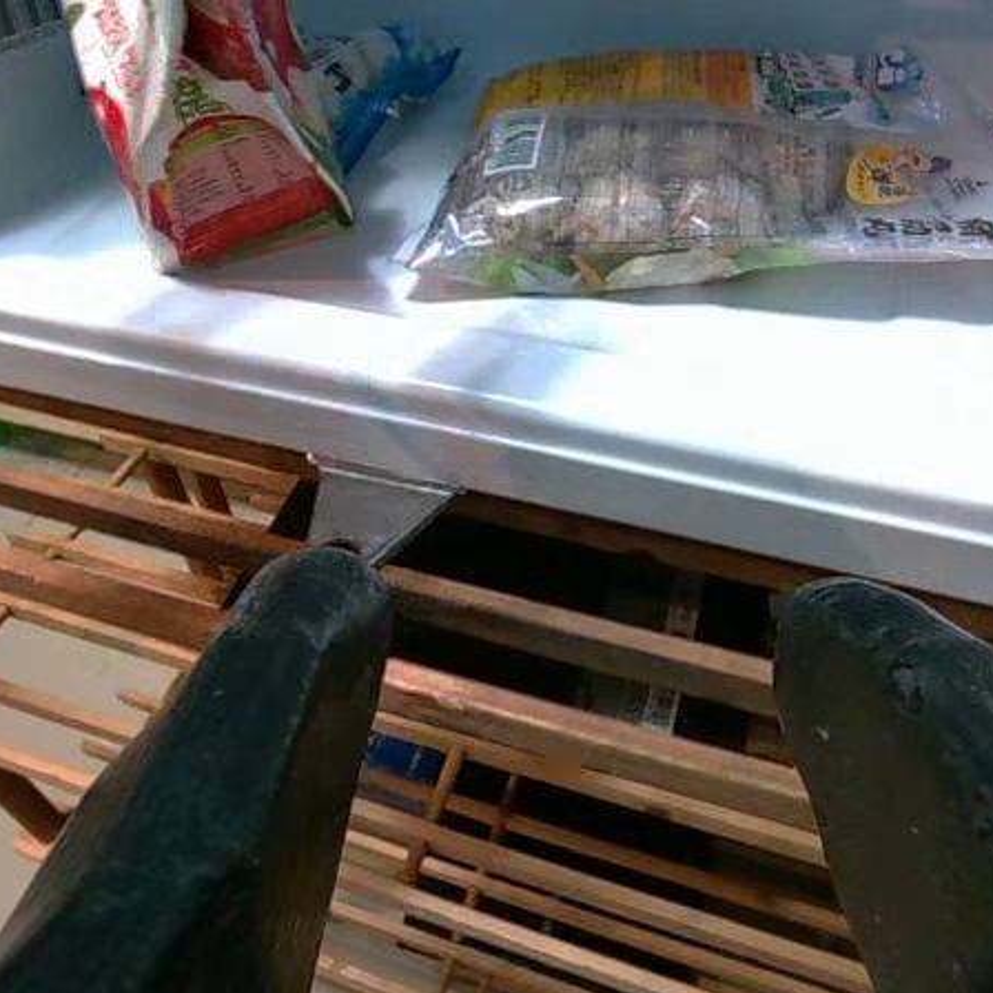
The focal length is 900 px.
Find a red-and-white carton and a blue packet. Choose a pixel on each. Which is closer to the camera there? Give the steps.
Red-and-white carton: pixel (211, 123), depth ≈ 25.4 cm
Blue packet: pixel (382, 63), depth ≈ 33.5 cm
Depths: 25.4 < 33.5
Answer: red-and-white carton
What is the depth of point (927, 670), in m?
0.073
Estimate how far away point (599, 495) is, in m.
0.244
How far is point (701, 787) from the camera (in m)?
0.214
